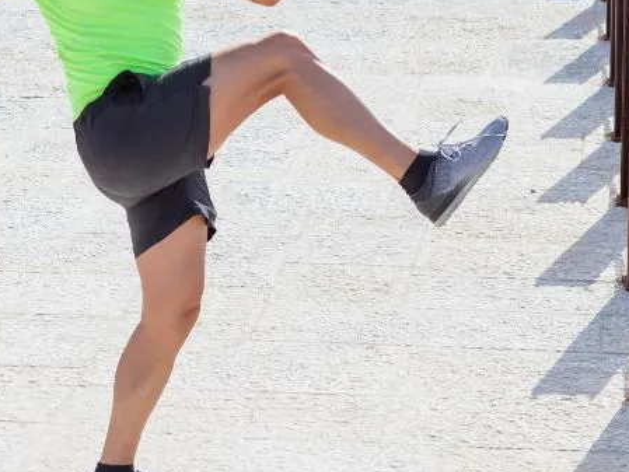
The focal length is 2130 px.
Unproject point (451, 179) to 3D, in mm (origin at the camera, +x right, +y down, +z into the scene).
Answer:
(284, -117, 4442)

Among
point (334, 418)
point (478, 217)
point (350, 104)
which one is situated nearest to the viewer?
point (350, 104)

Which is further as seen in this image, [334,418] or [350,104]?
[334,418]

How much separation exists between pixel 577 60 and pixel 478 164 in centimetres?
453

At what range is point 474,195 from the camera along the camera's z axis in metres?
7.07

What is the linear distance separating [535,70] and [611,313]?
304 centimetres

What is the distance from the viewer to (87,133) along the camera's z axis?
13.9 ft

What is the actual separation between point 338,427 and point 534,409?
485mm

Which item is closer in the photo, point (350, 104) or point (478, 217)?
point (350, 104)

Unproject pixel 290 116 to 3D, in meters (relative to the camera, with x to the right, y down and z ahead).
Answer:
(-0.09, -0.45, 8.09)

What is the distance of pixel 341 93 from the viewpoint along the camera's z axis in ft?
14.0

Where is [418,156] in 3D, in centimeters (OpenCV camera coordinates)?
(21, -17, 443)

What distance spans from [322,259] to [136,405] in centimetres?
205

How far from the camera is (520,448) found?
487 cm

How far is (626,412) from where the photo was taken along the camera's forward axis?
16.8 feet

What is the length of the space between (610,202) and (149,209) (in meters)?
2.94

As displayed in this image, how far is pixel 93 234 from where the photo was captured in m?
6.62

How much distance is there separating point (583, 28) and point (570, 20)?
0.64ft

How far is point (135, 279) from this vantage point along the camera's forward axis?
6170 mm

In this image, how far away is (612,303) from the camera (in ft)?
19.4

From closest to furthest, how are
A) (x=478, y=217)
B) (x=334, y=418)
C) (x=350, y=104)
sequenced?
(x=350, y=104) → (x=334, y=418) → (x=478, y=217)

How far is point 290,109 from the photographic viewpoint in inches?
321
